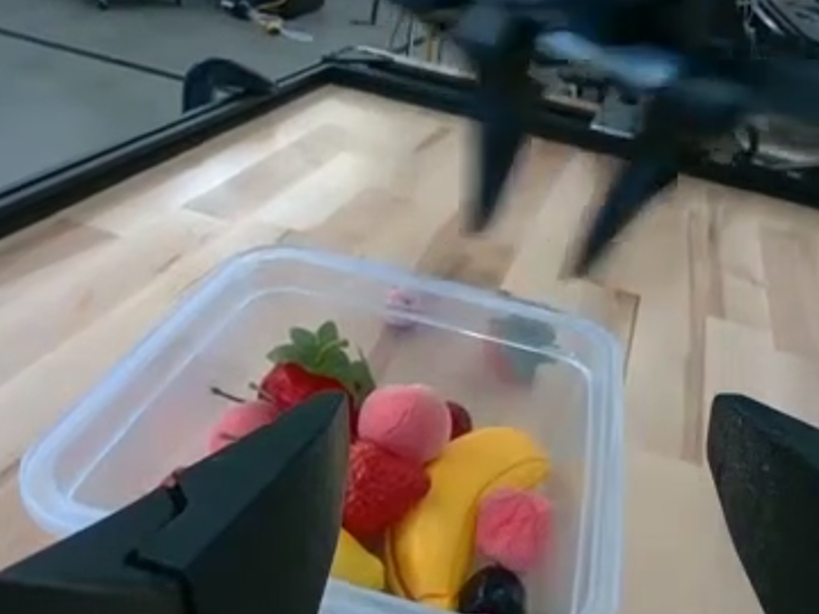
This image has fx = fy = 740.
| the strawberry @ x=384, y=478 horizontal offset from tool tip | Left 4.2 centimetres |
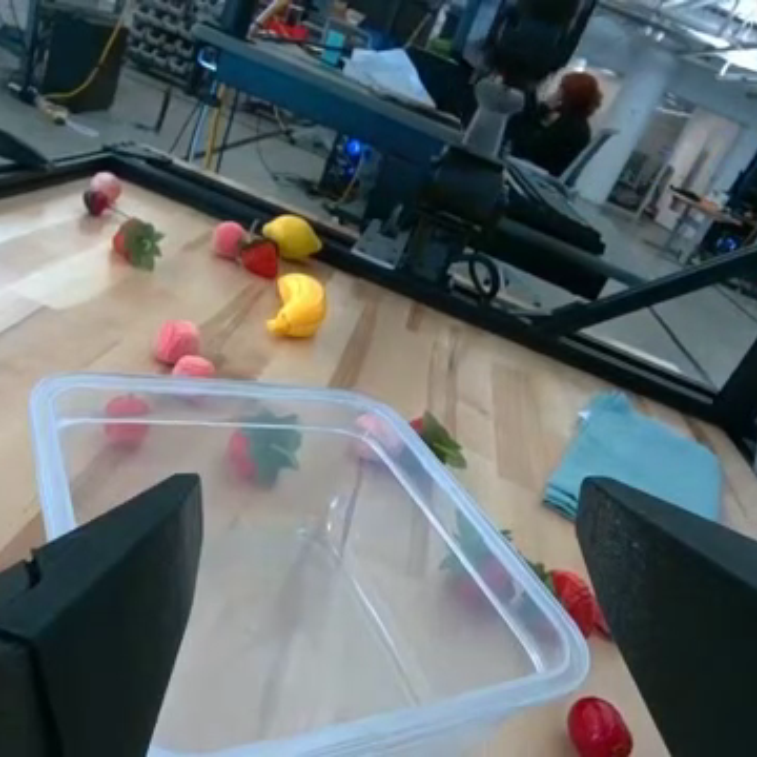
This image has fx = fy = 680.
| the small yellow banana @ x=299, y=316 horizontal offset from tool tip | Left 3.8 centimetres |
